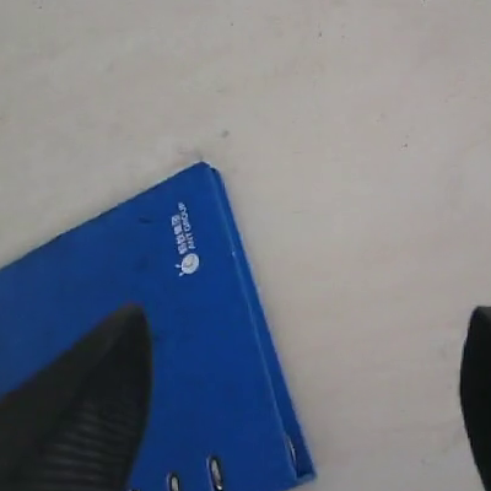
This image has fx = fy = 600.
Is the gripper's aim off the binder at pixel <222, 444> by no more than 2 in? True or false? false
How far should the end effector advance along its axis to be level with the binder at pixel <222, 444>? Use a full sentence. The forward offset of the binder at pixel <222, 444> from the gripper's fingertips along the approach axis is 3.5 in.
